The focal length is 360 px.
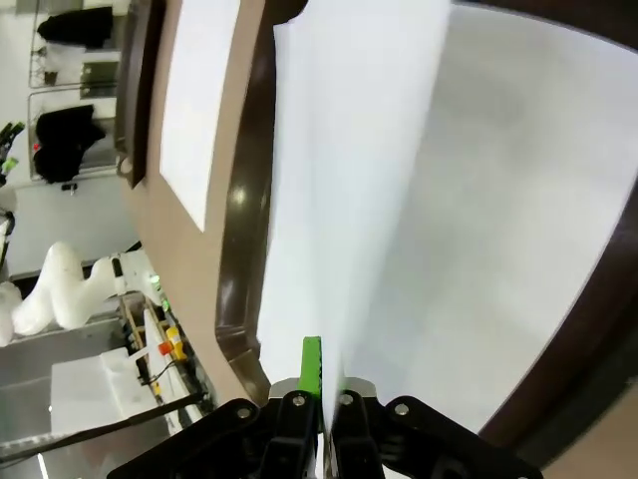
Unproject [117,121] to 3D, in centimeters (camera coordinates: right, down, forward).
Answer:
(-51.5, -33.3, 77.2)

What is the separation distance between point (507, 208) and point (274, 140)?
18.9 cm

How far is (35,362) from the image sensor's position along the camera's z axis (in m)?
3.04

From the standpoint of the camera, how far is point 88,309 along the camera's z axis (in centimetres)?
83.1

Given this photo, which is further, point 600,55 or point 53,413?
point 53,413

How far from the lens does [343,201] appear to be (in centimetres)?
23.2

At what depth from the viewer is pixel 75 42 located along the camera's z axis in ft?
8.71

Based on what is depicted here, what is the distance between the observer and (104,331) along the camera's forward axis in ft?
12.45

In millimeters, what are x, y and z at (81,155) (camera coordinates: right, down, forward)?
(-2814, -1146, 3486)

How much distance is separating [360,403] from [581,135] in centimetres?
13.5

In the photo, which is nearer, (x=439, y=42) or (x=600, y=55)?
(x=600, y=55)

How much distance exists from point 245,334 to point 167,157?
1.061 ft

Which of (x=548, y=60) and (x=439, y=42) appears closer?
(x=548, y=60)

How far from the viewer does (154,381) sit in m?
1.19

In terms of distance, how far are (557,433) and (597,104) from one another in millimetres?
152

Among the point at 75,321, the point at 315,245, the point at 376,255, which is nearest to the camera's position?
the point at 376,255

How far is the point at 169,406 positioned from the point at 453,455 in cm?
84.8

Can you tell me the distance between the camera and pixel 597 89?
0.341ft

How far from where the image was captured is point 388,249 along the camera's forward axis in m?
0.21

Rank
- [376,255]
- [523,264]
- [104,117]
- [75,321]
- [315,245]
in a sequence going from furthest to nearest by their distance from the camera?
[104,117] → [75,321] → [315,245] → [376,255] → [523,264]

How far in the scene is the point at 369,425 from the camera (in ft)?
0.31

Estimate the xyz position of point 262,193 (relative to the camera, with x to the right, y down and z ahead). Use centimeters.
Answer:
(-4.9, -5.0, 30.0)

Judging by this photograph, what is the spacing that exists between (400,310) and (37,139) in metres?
4.62
